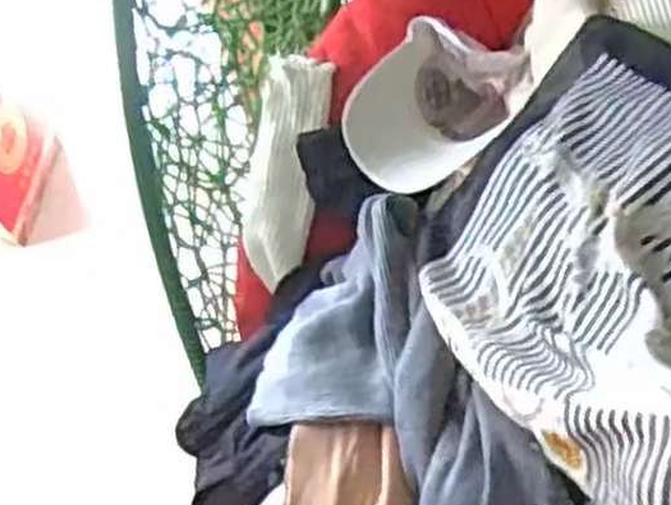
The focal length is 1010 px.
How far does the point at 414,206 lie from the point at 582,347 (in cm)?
29.2

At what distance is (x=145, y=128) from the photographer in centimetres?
100.5

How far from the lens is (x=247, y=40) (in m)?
1.05

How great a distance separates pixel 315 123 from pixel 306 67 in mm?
60

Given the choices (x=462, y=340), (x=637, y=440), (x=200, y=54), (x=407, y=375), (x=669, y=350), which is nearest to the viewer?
(x=637, y=440)

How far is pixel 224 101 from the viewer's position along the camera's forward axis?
107.0 cm

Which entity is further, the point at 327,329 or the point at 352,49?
the point at 352,49

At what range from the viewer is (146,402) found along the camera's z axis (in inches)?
89.69

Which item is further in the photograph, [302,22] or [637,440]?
[302,22]

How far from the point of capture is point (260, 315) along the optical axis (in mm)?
1105

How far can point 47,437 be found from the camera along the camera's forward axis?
2.18m

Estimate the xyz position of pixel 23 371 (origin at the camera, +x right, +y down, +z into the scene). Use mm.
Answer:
(-669, 254, 2169)

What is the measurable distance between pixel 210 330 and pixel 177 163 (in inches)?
7.18

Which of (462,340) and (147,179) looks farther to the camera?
(147,179)

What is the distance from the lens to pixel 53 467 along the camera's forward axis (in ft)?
7.07

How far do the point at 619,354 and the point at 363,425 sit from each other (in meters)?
0.29

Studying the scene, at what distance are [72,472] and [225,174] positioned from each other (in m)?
1.29

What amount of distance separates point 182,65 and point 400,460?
17.51 inches

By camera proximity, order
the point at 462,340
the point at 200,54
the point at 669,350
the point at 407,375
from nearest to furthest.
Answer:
the point at 669,350 < the point at 462,340 < the point at 407,375 < the point at 200,54

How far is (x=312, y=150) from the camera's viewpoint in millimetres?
1006

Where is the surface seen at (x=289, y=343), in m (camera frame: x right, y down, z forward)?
(-0.042, 0.083, 0.928)

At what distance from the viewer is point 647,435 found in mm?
563

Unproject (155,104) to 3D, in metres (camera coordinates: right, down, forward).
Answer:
(-0.179, -0.147, 1.002)
